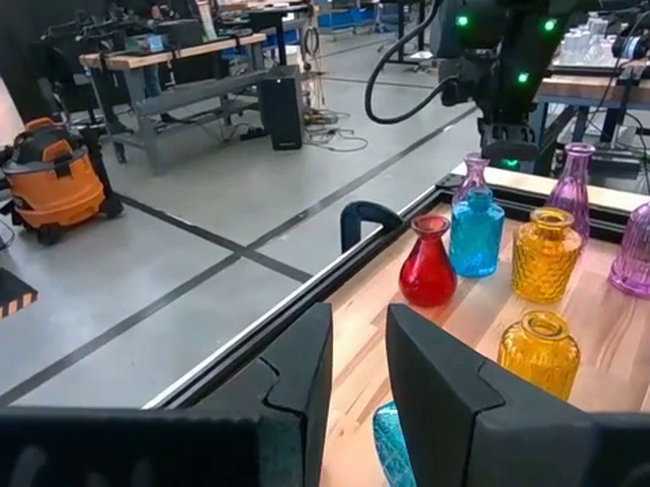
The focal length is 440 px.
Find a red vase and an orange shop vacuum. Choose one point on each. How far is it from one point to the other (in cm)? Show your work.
Red vase: pixel (428, 282), depth ≈ 51.0 cm
Orange shop vacuum: pixel (56, 181), depth ≈ 247.0 cm
Difference across the image ≈ 169.7 cm
Depth difference = 247.0 - 51.0 = 196.0 cm
Distance = √(difference across the image² + depth difference²) = √(169.7² + 196.0²) = 259.3 cm
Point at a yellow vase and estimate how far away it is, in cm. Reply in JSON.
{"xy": [540, 353], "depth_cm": 34.3}
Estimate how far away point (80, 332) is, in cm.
185.5
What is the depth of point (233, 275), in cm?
214.5
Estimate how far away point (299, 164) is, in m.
3.33
